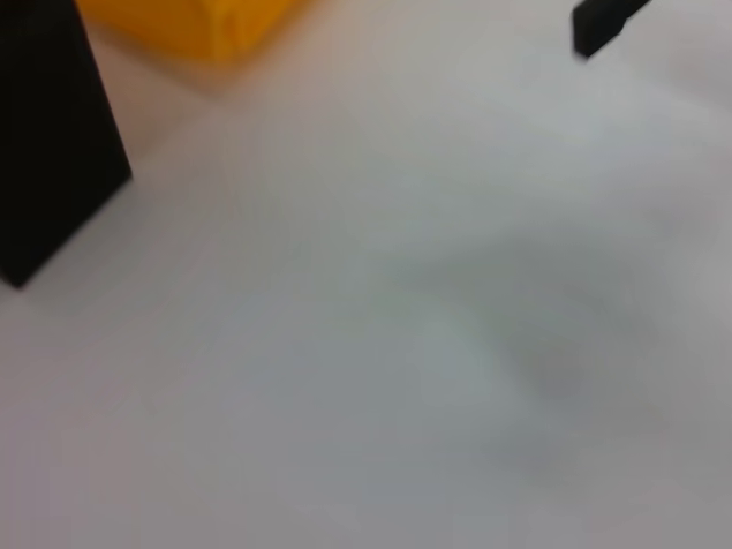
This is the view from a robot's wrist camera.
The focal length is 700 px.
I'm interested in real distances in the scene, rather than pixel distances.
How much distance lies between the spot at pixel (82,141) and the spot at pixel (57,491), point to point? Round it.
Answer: 13 centimeters.
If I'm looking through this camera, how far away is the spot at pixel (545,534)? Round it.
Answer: 26 centimeters.
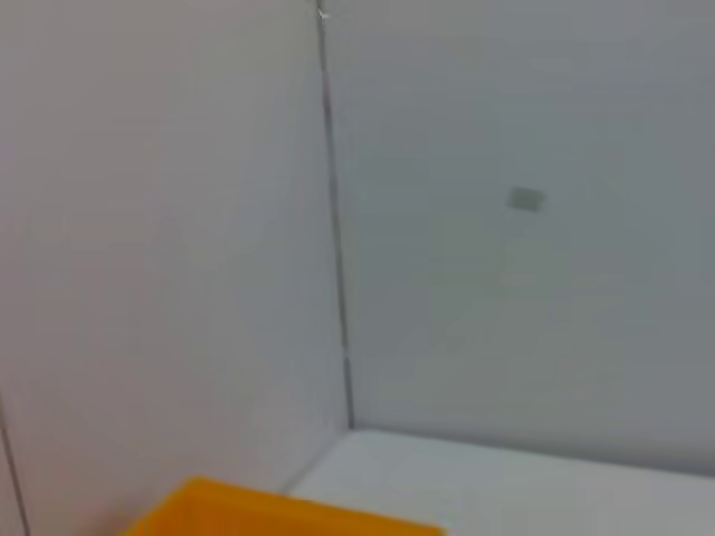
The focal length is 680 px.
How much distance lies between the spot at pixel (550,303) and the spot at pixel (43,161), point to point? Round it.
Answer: 45 centimeters.
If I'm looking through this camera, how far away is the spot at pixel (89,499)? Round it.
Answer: 45 centimeters.
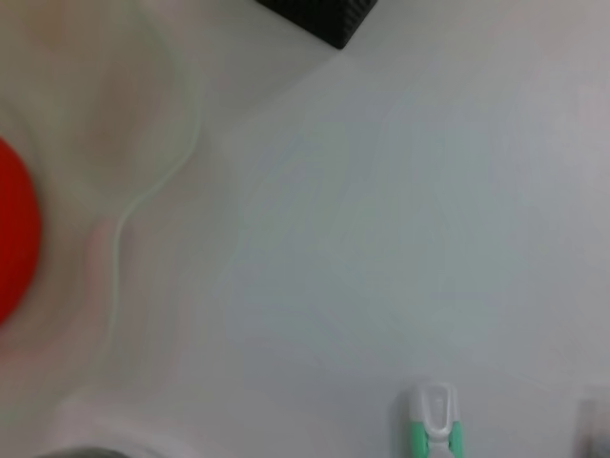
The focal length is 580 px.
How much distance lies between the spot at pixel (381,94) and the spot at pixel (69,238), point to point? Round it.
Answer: 13 centimeters.
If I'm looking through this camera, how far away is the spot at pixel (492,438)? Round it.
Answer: 19 centimeters.
